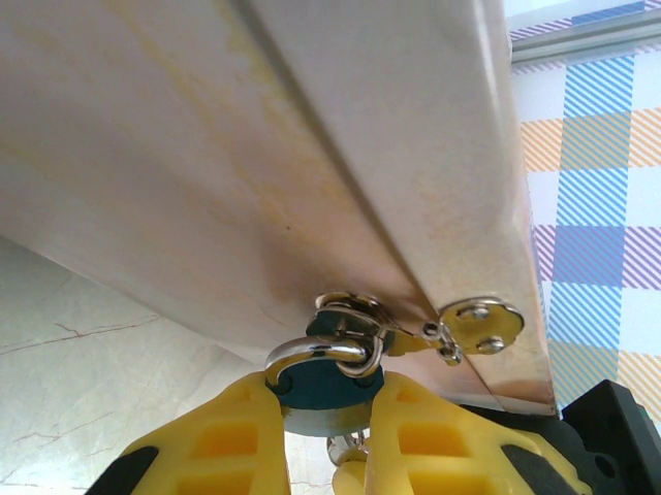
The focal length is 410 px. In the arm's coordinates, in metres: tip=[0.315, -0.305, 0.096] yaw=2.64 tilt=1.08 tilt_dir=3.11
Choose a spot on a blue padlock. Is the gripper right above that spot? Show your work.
Blue padlock: at (322, 384)
Spot straight below the gripper: (129, 352)
Gap right in the image ~ -0.009 m, after correcting for the viewing angle (in raw pixels, the point is right of the landing spot)
Gap up in the image ~ 0.008 m, after correcting for the viewing angle (in raw pixels, the point is below the landing spot)
Image right, in the arm's axes = (cos(yaw), sin(yaw)) = (cos(2.64), sin(2.64)) = (-0.877, 0.481)
Image up, in the arm's axes = (-sin(yaw), cos(yaw)) = (-0.481, -0.877)
Move = gap right * image right + gap up * image up = -0.009 * (-0.877, 0.481) + 0.008 * (-0.481, -0.877) = (0.004, -0.011) m
Target = tip + move = (0.315, -0.305) + (0.004, -0.011) = (0.319, -0.316) m
Length of the move = sqrt(0.004**2 + (-0.011)**2) = 0.012 m
Lined up (within 0.02 m)? 0.012 < 0.02, so yes
